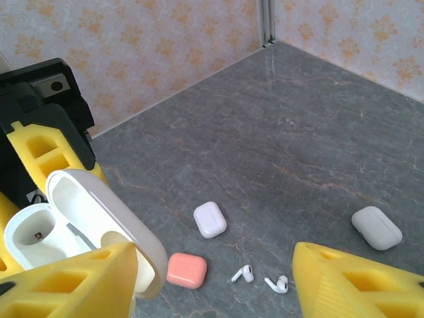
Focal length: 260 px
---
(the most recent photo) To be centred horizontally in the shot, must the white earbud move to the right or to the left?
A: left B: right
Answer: A
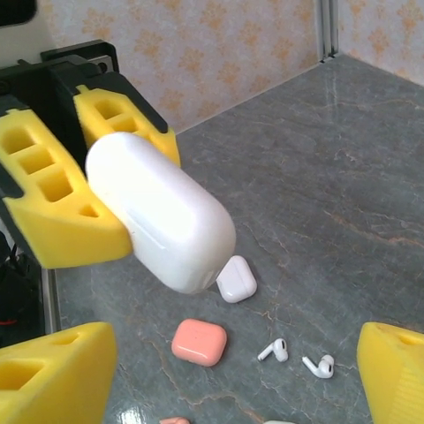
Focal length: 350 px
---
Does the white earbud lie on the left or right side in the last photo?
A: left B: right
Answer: B
